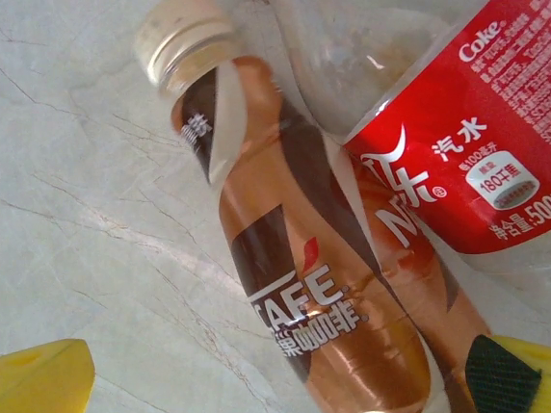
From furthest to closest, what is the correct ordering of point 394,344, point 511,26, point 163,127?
point 163,127, point 394,344, point 511,26

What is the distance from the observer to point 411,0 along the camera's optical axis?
13.0cm

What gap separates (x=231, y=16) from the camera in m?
0.140

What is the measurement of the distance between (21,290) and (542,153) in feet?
0.694

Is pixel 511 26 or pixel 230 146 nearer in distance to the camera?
pixel 511 26

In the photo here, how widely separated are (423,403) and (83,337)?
15.7 cm

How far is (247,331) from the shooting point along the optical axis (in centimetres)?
16.6

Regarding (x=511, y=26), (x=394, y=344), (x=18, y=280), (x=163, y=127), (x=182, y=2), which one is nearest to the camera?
(x=511, y=26)

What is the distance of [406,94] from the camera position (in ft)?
0.270

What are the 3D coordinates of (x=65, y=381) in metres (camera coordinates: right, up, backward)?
(-0.046, -0.038, -0.081)

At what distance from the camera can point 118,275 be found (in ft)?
0.558

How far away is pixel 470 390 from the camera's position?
0.302 feet

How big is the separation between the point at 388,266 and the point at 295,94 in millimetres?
74

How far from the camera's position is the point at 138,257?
0.167m

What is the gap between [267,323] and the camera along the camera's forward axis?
0.109 metres

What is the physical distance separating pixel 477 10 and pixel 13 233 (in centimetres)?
19.7

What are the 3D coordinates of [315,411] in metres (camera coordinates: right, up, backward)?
(0.018, -0.093, -0.168)

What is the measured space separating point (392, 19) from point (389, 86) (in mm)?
14

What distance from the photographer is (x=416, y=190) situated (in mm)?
96

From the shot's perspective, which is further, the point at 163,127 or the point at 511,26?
the point at 163,127

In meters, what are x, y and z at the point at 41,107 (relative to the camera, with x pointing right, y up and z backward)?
(-0.099, 0.042, -0.159)

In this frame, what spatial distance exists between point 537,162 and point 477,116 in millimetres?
16
